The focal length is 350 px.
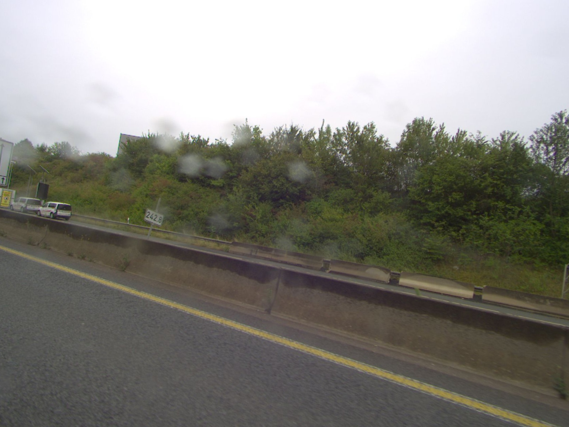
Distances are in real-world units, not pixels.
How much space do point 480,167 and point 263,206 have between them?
19.6 metres

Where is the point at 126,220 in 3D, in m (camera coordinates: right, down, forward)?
(-18.56, 0.76, 40.71)

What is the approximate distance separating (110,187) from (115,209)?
9.33 metres

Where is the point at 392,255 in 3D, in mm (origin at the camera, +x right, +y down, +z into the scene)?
(8168, 3083, 26840)

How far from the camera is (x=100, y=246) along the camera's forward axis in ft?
29.1

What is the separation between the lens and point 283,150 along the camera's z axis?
38.4m

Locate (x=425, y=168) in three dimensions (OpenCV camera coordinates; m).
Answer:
(12.26, -3.77, 31.00)

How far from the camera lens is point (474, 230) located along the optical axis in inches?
1093

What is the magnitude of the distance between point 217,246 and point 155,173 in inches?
1010

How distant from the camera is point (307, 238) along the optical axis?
29.9 m

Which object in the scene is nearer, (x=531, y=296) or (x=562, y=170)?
(x=531, y=296)

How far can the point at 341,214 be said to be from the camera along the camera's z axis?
32.0 m

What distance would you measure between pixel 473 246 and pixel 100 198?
44569 mm

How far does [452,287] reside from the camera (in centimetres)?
2040

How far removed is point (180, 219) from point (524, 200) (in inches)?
1225

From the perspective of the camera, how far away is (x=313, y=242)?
98.7 ft

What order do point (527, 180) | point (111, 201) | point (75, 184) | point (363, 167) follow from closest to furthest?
point (527, 180)
point (363, 167)
point (111, 201)
point (75, 184)

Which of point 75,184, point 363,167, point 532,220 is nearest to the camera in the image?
point 532,220

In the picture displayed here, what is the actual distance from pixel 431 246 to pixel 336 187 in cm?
1368

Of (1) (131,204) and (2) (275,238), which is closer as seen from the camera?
(2) (275,238)

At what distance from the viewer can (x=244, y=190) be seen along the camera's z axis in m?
40.7

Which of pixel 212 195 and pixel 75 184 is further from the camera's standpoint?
pixel 75 184

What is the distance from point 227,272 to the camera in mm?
6789
